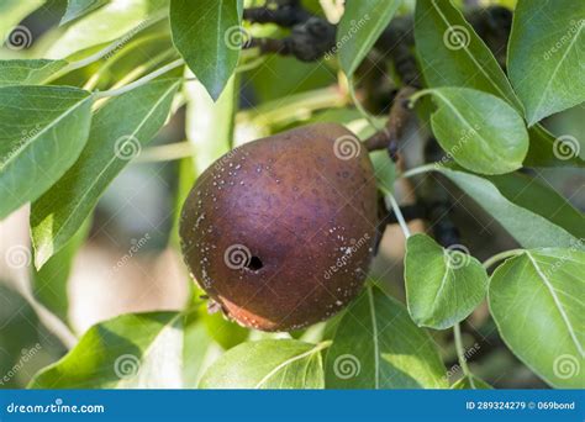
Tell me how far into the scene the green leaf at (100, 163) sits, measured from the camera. I'd estimate 474 mm.
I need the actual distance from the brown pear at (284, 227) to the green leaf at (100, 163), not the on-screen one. Roughly 61 mm.
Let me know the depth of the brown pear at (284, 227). The camera is 464 mm from the brown pear at (284, 227).
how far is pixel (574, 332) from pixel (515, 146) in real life I'd say 62 mm.
